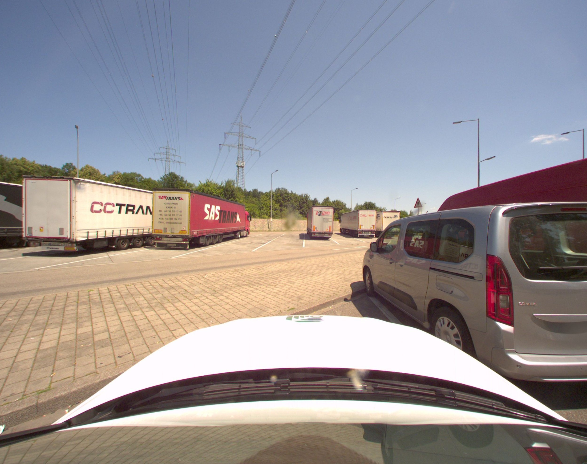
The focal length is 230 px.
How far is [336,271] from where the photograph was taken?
746 cm

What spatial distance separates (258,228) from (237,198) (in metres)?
7.49

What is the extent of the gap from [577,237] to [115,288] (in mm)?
7513

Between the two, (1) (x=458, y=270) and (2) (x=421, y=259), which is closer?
(1) (x=458, y=270)

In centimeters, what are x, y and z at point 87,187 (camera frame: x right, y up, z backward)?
(-1092, 232, -1250)

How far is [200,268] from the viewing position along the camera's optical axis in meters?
8.79

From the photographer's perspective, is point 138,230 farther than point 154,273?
Yes

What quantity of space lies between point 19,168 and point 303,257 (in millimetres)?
113515

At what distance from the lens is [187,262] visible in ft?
34.4

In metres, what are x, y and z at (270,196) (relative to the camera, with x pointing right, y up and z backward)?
(-5.47, 8.64, -55.48)

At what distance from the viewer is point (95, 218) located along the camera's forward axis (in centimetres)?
1300

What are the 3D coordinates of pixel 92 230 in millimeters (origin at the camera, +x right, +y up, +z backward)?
(-11039, 99, -13008)

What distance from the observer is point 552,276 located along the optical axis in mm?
1855

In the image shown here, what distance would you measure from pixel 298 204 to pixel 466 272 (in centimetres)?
5720

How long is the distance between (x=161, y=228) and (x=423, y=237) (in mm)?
16231

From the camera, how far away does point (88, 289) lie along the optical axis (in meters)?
5.28

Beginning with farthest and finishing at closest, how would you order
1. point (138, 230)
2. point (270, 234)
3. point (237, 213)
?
point (270, 234) > point (237, 213) > point (138, 230)

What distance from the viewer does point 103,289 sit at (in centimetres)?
535

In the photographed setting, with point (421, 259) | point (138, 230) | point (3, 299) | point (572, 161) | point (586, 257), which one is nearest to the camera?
point (586, 257)

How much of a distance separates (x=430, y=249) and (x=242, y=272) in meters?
5.66

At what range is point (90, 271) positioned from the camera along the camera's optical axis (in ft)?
28.3

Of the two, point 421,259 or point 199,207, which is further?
point 199,207

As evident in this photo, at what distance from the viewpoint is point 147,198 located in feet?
55.9
